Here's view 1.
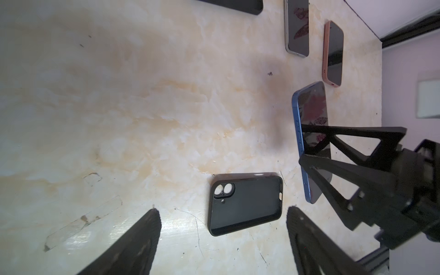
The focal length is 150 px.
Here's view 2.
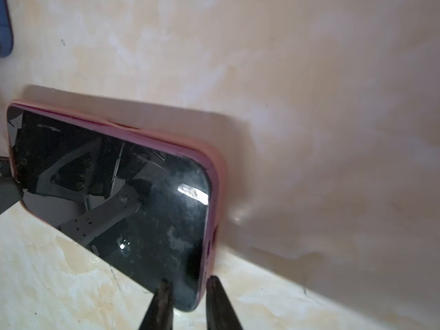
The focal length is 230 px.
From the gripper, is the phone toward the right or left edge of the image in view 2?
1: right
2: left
2
